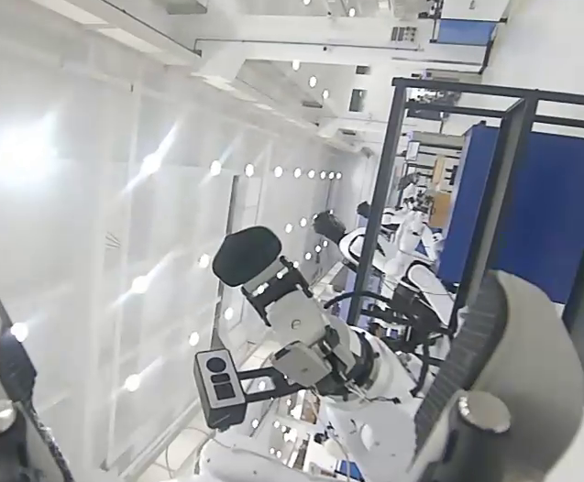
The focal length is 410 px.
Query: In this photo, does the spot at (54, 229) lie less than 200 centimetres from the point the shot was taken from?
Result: no
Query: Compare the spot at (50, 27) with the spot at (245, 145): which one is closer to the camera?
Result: the spot at (50, 27)
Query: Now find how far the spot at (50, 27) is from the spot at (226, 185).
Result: 285 centimetres
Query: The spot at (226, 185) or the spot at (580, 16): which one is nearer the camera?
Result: the spot at (580, 16)
